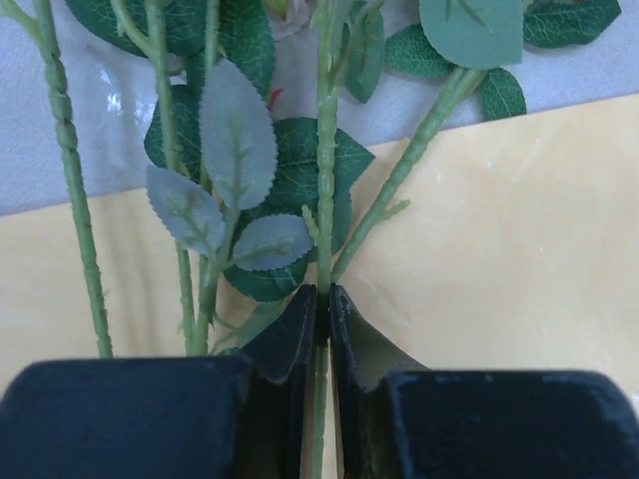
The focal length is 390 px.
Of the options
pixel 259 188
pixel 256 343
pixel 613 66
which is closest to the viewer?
pixel 256 343

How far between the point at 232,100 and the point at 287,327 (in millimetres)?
68

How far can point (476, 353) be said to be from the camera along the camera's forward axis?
6.76 inches

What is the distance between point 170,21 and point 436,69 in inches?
3.58

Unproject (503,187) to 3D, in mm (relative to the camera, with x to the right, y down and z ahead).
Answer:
(70, -23, 156)

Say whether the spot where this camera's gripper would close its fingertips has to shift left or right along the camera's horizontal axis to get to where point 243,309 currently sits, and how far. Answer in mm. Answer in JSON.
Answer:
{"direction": "left", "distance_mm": 33}

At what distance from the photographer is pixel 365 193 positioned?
0.510 feet

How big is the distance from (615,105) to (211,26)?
154mm

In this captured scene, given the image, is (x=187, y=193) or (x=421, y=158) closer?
(x=187, y=193)

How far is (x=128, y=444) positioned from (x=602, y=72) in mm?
193

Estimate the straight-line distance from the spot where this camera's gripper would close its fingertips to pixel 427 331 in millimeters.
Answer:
52

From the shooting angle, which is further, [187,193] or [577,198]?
[577,198]

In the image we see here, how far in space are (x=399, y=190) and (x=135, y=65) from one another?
111 millimetres

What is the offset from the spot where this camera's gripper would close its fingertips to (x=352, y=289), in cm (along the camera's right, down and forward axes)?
(1.2, 0.0, 1.4)

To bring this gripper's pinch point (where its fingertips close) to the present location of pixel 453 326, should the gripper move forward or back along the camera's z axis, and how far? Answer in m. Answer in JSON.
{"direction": "forward", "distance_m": 0.019}

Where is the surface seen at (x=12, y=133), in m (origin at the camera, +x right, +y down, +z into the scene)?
(-0.122, -0.044, 0.150)

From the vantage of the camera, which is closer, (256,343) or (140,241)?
(256,343)

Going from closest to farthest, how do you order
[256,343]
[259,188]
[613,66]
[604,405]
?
[604,405]
[256,343]
[259,188]
[613,66]

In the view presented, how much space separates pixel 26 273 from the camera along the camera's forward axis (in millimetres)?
160

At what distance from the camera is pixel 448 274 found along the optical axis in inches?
6.44

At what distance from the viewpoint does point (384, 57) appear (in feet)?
0.454

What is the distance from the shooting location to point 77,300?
0.162 metres

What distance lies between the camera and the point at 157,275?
16.1cm

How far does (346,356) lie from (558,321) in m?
0.132

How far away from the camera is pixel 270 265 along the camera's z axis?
12.9cm

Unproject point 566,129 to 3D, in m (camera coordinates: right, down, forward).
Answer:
(0.094, -0.046, 0.153)

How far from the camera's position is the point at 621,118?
0.507 ft
